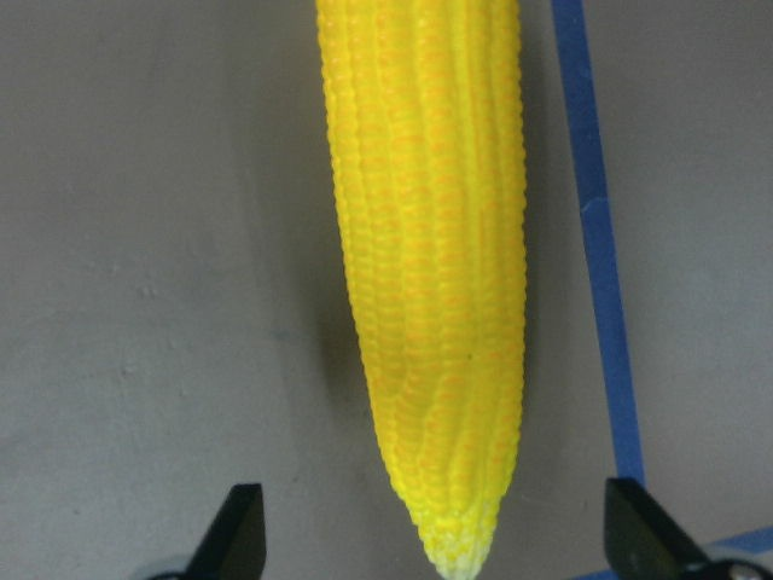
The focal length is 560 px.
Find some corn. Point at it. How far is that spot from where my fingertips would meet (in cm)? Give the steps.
Where the fingertips would meet: pixel (430, 493), depth: about 16.0 cm
Corn: pixel (423, 73), depth: about 12.9 cm
Ahead = object depth - fingertip depth = 12.9 - 16.0 = -3.1 cm
Right of the fingertips: about -0.4 cm
Down from the fingertips: about -10.8 cm
Total distance = sqrt(ahead^2 + right^2 + down^2) = sqrt((-3.1)^2 + (-0.4)^2 + (-10.8)^2) = 11.2 cm
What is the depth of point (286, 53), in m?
0.165
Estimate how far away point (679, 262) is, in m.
0.189
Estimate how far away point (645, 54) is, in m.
0.177
